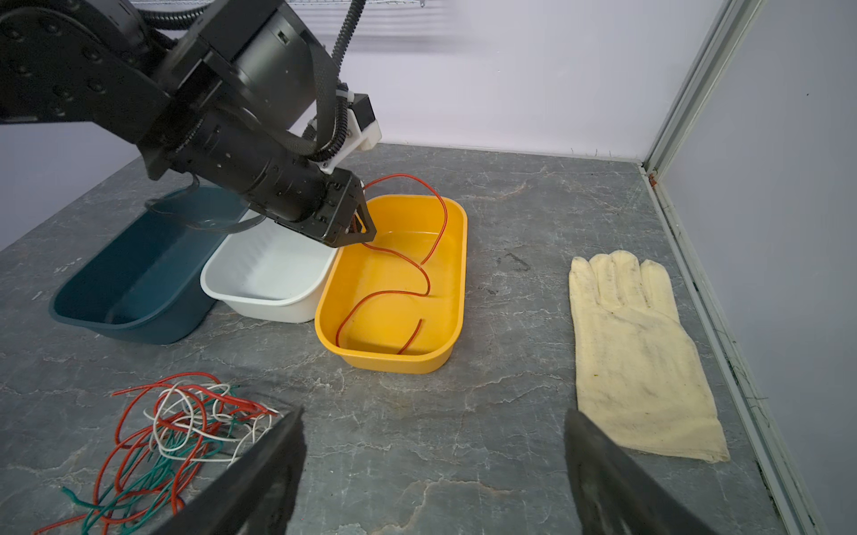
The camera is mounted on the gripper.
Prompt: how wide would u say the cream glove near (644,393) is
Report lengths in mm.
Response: I'd put it at 145 mm.

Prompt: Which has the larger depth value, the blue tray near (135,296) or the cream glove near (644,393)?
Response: Probably the blue tray.

